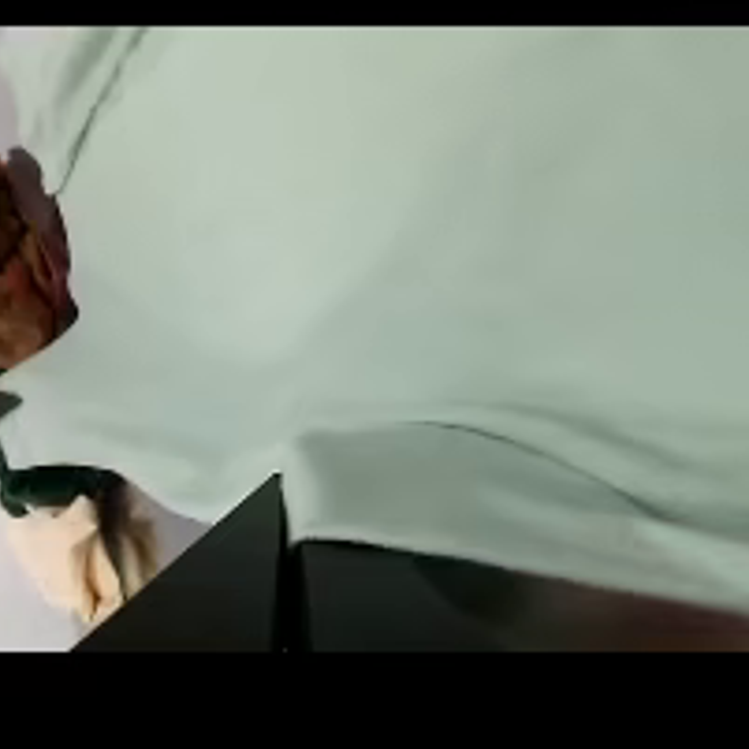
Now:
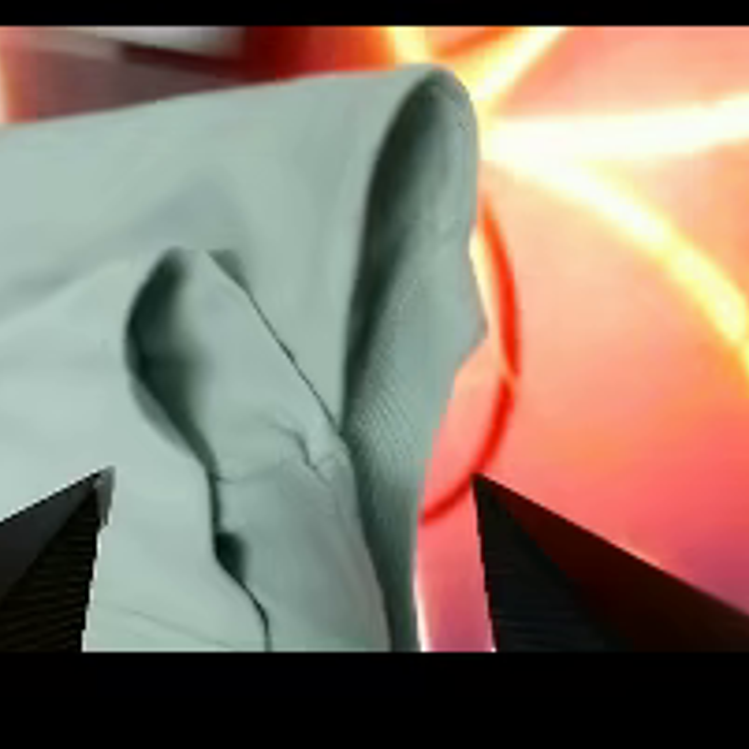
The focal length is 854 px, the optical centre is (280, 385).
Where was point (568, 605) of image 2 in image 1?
on the gripper
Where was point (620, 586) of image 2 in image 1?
on the gripper
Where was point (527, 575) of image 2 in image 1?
on the gripper
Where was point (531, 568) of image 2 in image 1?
on the gripper
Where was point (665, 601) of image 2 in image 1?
on the gripper
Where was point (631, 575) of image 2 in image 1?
on the gripper
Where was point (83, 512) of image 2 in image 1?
on the gripper
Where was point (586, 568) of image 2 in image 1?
on the gripper
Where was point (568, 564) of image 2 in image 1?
on the gripper
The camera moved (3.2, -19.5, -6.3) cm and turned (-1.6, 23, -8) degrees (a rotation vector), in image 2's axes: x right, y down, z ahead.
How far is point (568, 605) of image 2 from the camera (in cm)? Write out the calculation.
In image 1: it moves with the camera, so can't triangulate
Depth ≈ 14.2 cm
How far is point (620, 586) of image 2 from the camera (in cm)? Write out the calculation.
In image 1: it moves with the camera, so can't triangulate
Depth ≈ 14.1 cm
